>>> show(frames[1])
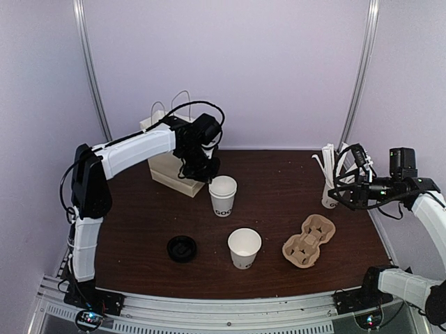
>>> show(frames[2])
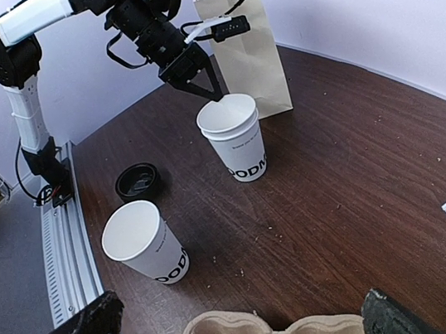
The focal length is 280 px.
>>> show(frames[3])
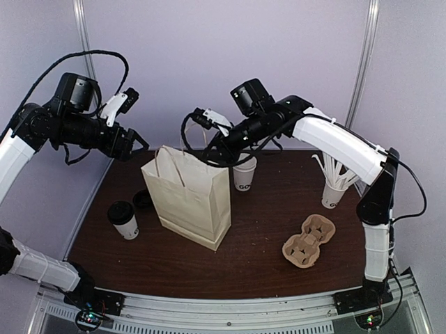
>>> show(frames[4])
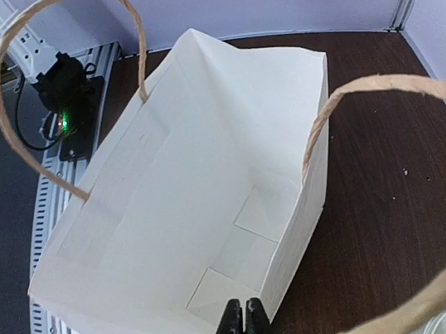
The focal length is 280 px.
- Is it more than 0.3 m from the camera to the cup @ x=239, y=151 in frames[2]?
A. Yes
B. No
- A
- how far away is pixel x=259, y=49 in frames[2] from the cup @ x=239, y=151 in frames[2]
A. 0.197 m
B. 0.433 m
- A
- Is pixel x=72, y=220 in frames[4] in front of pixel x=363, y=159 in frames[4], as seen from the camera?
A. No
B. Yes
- B
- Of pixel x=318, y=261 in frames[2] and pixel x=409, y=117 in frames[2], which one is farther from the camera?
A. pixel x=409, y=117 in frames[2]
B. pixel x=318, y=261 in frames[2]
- A
